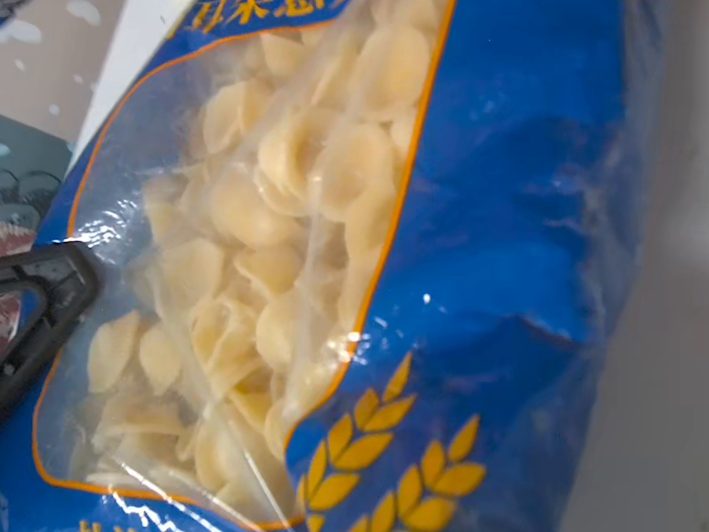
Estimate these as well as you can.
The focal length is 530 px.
What's the range from the camera to pixel (x=341, y=131), in m? Leave out the unit. Answer: 0.112
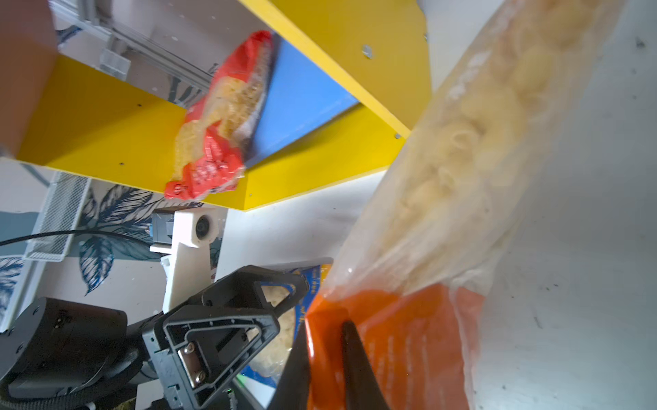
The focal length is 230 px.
What's the range from the camera to pixel (x=109, y=322), in m? Leave out the unit. Answer: 0.203
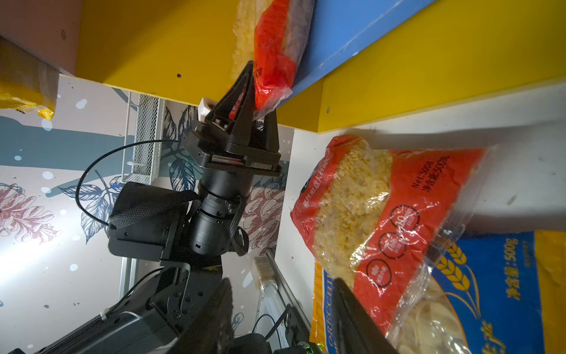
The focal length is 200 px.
What's the range from the camera to pixel (x=45, y=188), in m? Leave out the unit. Answer: 0.440
